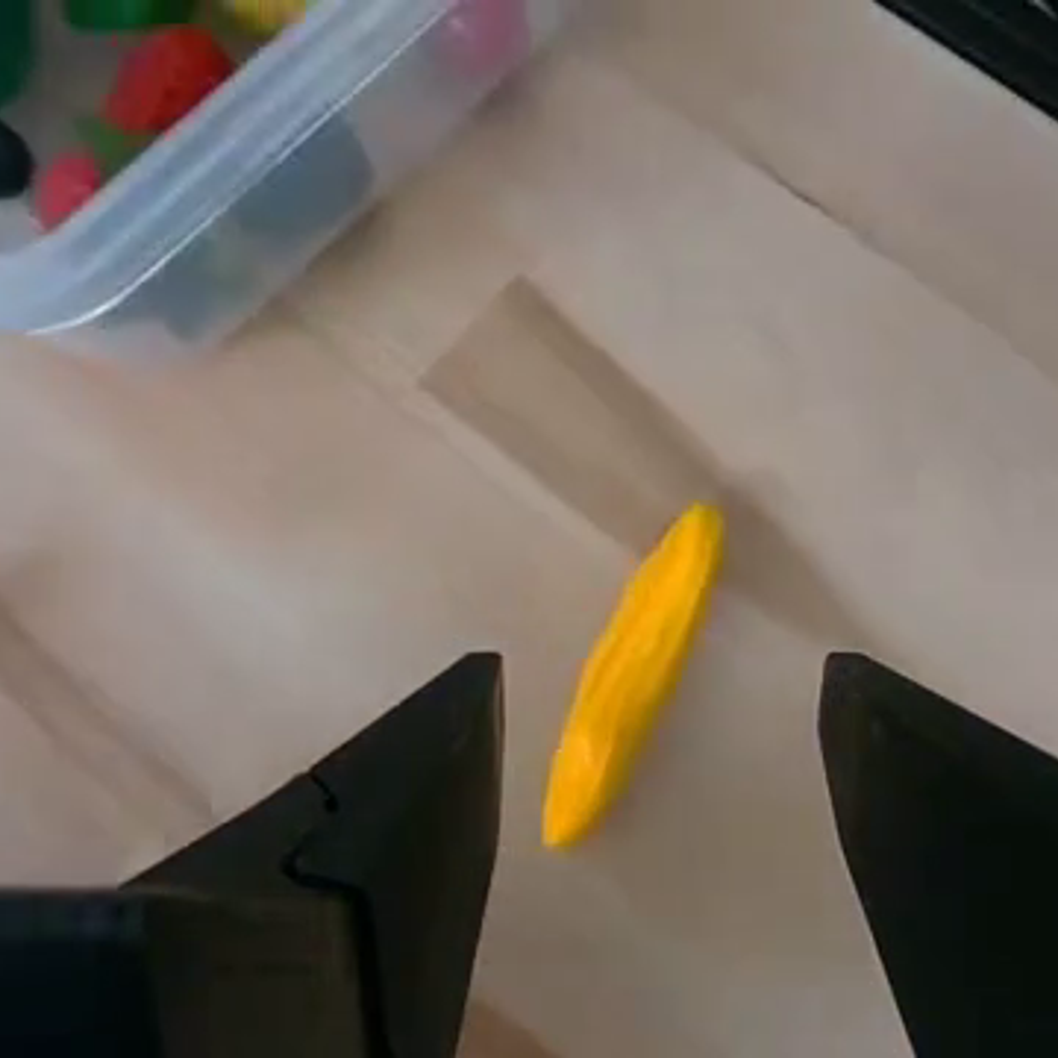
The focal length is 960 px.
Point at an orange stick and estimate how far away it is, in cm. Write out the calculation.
Position in the image: (633, 674)
Endpoints: (545, 844), (714, 505)
Apparent size = √((714 − 545)² + (844 − 505)²) = 379 px
Real size ≈ 6.7 cm
Distance = focal length × real size / apparent size = 960 × 6.7 / 379 = 17.0 cm
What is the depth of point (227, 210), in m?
0.151
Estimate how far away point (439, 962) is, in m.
0.077
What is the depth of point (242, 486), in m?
0.188
